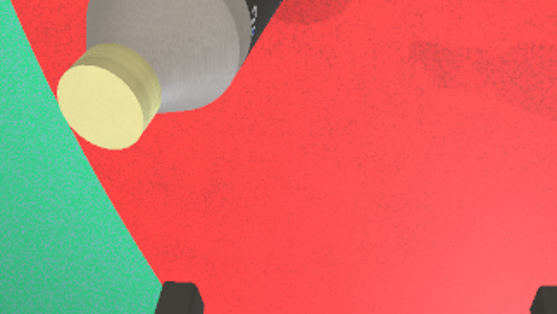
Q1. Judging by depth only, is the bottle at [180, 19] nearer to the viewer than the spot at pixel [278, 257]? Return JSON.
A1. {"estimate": true}

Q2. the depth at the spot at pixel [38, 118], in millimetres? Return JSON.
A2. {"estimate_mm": 1705}

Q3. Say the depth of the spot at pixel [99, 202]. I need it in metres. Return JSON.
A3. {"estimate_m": 1.915}

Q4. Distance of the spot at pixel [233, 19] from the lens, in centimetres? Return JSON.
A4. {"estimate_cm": 17.0}

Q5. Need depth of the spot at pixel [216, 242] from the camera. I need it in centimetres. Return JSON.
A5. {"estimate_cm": 40.7}

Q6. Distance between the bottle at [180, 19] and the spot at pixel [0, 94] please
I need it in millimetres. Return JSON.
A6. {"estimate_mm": 1802}

